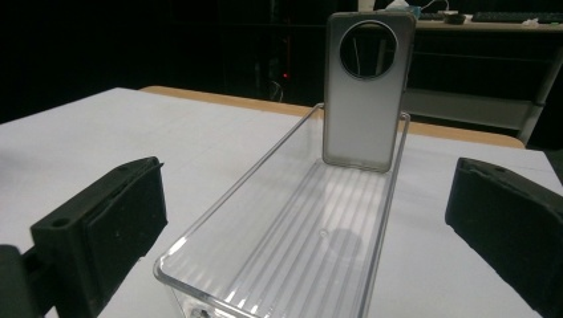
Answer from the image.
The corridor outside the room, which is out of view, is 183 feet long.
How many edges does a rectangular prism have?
A rectangular prism has twelve edges.
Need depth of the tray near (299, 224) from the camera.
~10.3 inches
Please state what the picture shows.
The picture shows a phone case standing upright at the far end of a long transparent tray on a white surface, with two dark gripper jaws in the foreground.
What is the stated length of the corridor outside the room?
The stated length of the corridor is 183 feet.
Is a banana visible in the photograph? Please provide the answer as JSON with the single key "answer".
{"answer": "no"}
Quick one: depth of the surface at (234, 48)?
~61.9 inches
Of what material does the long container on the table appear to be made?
It appears to be made of clear plastic.
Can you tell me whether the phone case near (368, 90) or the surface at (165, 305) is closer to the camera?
the surface at (165, 305)
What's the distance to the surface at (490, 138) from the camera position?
~17.0 inches
